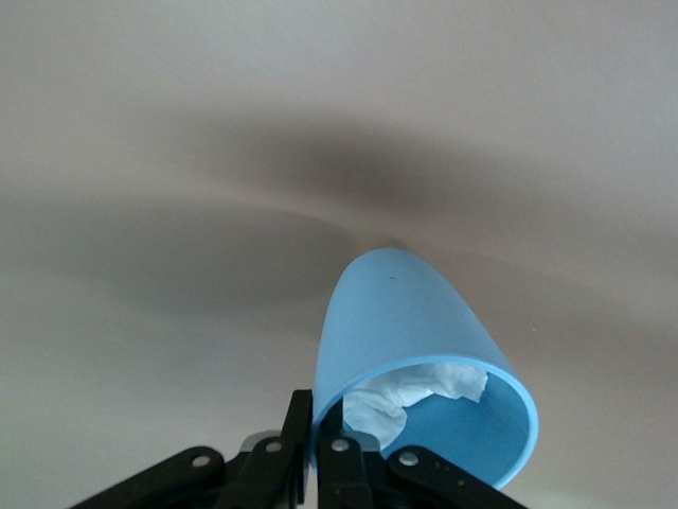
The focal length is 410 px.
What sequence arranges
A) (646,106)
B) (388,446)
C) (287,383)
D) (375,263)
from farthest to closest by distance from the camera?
(287,383)
(646,106)
(375,263)
(388,446)

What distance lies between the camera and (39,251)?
0.829 feet

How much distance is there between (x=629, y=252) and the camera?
0.280m

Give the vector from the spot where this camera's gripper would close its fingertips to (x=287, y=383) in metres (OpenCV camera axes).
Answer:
(-0.032, 0.034, 0.153)

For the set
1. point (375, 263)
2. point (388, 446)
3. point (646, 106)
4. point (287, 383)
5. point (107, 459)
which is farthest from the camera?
point (107, 459)

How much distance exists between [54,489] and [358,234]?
35.5cm

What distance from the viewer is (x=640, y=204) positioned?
10.36 inches

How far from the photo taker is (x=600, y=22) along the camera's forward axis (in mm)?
212

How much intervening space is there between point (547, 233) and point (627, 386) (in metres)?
0.180

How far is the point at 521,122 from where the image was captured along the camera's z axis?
0.234 meters

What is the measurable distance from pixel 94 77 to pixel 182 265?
0.114 meters

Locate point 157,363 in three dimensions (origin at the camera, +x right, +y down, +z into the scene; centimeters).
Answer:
(-13.6, 7.6, 30.0)

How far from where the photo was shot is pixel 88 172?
23.2cm

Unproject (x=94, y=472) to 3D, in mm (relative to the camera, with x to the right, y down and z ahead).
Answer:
(-214, 184, 351)

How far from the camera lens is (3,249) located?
0.251m

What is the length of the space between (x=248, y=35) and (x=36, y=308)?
0.224 m

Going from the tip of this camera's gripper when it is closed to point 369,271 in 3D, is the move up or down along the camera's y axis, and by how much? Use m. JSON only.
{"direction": "up", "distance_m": 0.056}

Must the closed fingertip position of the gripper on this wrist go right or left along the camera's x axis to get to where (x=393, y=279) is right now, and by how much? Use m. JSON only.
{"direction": "right", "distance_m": 0.033}

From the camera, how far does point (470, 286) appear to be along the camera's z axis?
0.934 ft

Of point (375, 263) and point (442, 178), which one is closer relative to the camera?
point (375, 263)

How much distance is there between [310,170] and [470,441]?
0.533 ft

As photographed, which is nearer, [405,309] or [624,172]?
[405,309]

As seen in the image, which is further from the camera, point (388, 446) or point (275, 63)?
point (275, 63)

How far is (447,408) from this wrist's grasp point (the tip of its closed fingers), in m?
0.064

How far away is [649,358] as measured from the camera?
0.330 meters

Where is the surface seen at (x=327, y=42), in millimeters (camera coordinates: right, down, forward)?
(-7, -111, 210)

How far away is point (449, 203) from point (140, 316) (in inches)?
8.64
